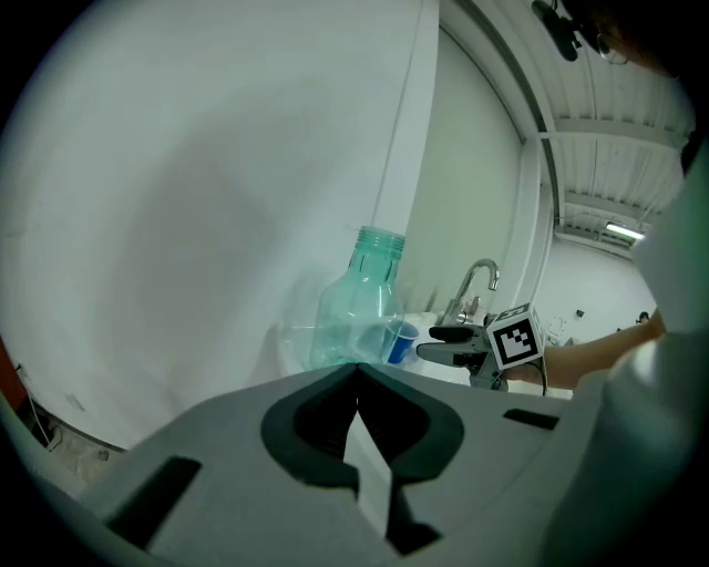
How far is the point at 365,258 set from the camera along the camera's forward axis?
0.21 m

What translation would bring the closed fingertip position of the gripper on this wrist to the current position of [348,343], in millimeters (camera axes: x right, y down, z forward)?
(-17, 33, 114)

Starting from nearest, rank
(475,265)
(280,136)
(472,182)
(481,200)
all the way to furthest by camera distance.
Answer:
(280,136) → (475,265) → (472,182) → (481,200)

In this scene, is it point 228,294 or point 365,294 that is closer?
point 365,294

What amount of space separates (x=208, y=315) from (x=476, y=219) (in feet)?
3.75

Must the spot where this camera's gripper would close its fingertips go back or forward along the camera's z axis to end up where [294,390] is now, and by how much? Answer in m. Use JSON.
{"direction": "back", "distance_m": 0.038}

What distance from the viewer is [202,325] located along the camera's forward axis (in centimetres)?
23.5

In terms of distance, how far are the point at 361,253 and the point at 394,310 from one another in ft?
0.32

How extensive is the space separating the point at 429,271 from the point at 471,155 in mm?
659

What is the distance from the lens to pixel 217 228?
0.694ft

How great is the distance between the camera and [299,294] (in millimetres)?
306

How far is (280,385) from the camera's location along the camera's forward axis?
76 millimetres

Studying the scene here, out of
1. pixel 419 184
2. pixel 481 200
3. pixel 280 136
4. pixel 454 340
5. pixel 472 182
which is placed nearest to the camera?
pixel 280 136

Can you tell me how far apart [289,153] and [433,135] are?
608mm

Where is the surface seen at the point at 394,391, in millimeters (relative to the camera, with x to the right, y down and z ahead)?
(19, 53, 71)

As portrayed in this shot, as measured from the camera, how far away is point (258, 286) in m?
0.27

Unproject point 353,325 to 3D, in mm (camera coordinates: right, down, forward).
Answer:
(-2, 58, 217)

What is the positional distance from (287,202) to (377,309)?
221mm

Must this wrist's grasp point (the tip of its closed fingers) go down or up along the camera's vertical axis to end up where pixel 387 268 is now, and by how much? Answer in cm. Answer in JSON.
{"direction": "up", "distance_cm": 7.0}

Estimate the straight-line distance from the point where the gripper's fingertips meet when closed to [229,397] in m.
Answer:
0.08

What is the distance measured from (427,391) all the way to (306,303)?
0.28 m

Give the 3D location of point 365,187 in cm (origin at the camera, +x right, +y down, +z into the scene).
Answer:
(1.9, -18.3, 29.9)

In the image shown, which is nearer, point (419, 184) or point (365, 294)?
point (365, 294)

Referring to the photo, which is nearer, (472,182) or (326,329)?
(326,329)

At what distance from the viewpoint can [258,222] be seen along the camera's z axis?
239mm

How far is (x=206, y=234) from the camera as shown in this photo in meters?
0.20

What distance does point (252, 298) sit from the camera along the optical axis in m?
0.27
